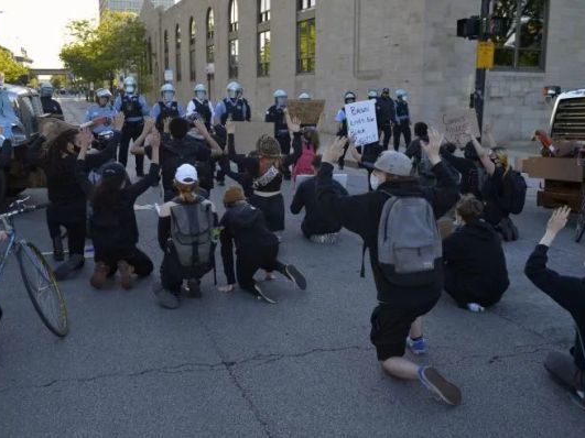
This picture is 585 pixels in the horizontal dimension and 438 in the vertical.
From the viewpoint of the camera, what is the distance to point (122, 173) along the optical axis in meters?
6.15

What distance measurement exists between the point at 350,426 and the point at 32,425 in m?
1.87

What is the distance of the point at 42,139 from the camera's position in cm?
835

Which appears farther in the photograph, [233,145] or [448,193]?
[233,145]

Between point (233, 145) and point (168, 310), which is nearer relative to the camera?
point (168, 310)

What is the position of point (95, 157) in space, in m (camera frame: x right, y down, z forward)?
(-2.18, -0.68, 6.98)

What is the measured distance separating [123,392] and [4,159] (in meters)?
4.57

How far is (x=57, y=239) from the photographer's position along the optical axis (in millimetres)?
7279

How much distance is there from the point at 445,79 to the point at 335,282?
15.7m

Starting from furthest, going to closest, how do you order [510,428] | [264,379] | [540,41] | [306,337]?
[540,41], [306,337], [264,379], [510,428]

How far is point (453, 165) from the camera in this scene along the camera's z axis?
913 centimetres

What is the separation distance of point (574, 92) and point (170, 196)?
22.5 feet

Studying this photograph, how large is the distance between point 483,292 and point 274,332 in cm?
194

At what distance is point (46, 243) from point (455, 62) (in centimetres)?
1613

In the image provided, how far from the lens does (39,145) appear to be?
27.4 ft

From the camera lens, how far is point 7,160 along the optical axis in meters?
7.59

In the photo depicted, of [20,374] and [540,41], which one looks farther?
[540,41]

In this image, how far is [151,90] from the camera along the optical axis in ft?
205

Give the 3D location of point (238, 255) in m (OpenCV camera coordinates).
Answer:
(-0.53, 0.36, 6.11)

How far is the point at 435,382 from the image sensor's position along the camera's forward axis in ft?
12.4

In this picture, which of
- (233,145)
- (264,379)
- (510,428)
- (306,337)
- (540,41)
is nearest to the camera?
(510,428)

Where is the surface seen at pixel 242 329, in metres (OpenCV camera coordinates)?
(-0.41, 0.92, 5.24)

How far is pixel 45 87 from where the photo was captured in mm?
16367
